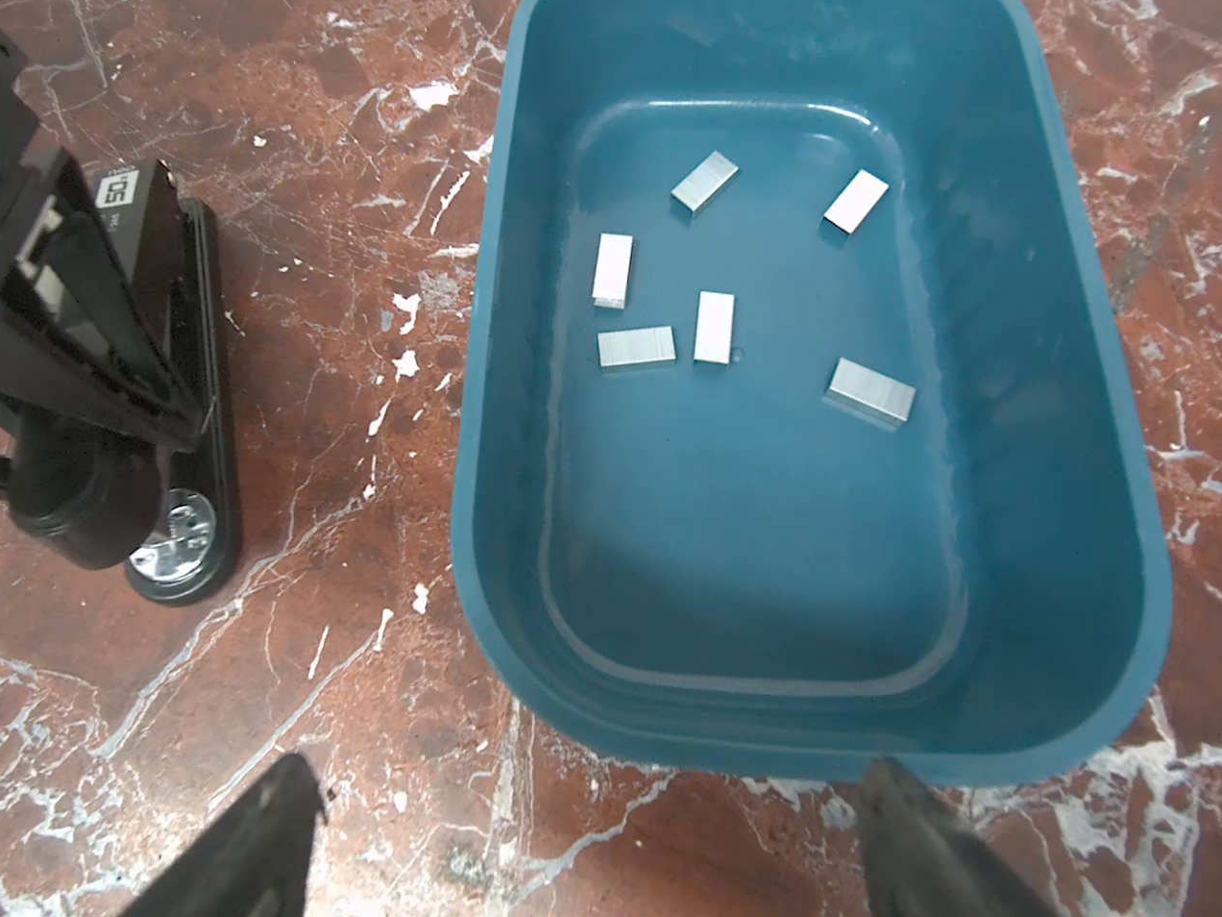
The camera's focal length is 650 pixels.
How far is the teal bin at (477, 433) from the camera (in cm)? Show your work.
Actual span ≈ 16.6 cm
Edge pixels: (470, 341), (1124, 362)
Apparent span = √((1124 - 470)² + (362 - 341)²) = 654 px
Depth = focal length · actual span / apparent span = 650 · 16.6 / 654 = 16.5 cm
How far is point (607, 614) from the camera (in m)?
0.208
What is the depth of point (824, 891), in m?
0.183
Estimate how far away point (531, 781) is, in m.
0.196
